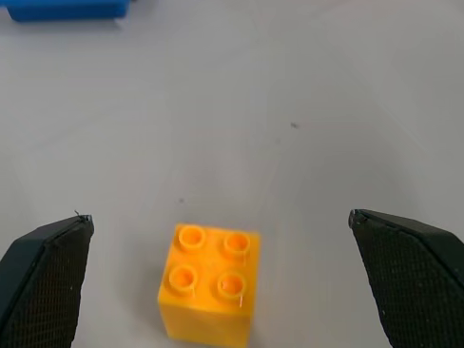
Determine the length of the orange-yellow cube. [centimeters]
Estimated 4.5 centimetres.
Planning a pinch grasp on the orange-yellow cube: how wide is it in centimeters?
Just about 3.2 centimetres.
At what distance from the camera does the orange-yellow cube appear in centimeters?
12.5 centimetres, roughly.
